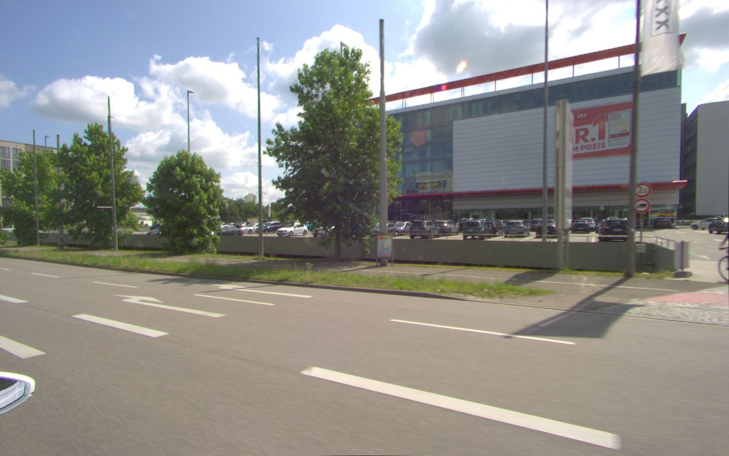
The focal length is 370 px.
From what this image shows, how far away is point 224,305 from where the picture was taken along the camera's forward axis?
8.48 meters

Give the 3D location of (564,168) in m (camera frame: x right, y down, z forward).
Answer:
(6.78, -2.18, 12.64)

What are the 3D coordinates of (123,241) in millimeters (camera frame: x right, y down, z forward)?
(-21612, 524, 33320)

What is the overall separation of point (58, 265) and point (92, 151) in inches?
639

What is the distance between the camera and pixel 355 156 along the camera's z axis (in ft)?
55.9

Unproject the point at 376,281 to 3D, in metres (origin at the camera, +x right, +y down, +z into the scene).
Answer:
(0.36, 1.37, 11.45)

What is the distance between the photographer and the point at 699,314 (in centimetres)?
740

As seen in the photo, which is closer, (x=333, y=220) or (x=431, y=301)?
(x=431, y=301)

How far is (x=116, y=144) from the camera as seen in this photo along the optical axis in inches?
1305

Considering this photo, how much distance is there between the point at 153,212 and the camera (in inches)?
932

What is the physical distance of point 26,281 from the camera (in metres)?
13.4

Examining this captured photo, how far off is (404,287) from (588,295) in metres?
4.57

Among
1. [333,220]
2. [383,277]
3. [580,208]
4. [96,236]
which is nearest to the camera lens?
[383,277]

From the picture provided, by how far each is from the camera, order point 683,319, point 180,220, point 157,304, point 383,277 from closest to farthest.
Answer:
point 683,319
point 157,304
point 383,277
point 180,220

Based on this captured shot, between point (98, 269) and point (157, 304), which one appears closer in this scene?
point (157, 304)

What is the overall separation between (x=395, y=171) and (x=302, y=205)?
5174mm

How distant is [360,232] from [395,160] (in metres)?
3.92

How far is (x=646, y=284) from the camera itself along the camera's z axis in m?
10.4

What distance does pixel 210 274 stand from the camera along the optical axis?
1451 cm

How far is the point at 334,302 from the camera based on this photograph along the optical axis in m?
8.94

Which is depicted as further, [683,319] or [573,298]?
[573,298]

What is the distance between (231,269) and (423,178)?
6810 centimetres

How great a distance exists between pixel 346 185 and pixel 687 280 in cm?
1276
